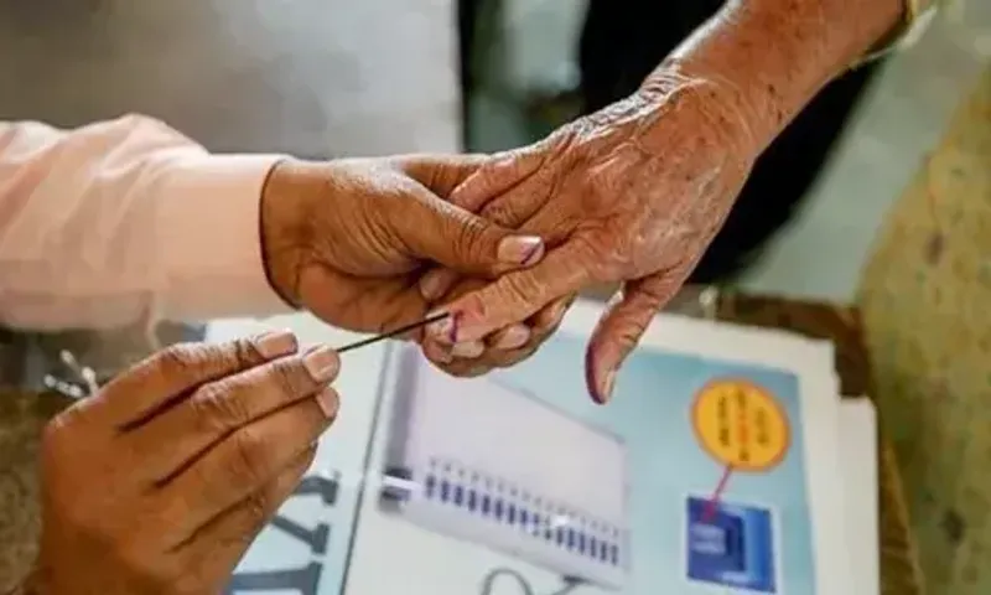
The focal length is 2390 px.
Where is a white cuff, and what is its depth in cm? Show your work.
Position in the image: (212, 238)
Endpoints: (212, 155), (213, 317)
Size in the image = sqrt((213 - 212)^2 + (317 - 155)^2) = 162 px
Real size: about 9.0 cm
Distance from the camera = focal length * real size / size in the image = 2390 * 9.0 / 162 = 132.8 cm
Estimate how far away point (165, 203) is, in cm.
132.5
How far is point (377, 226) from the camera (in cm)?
126.7
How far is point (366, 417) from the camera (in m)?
1.32
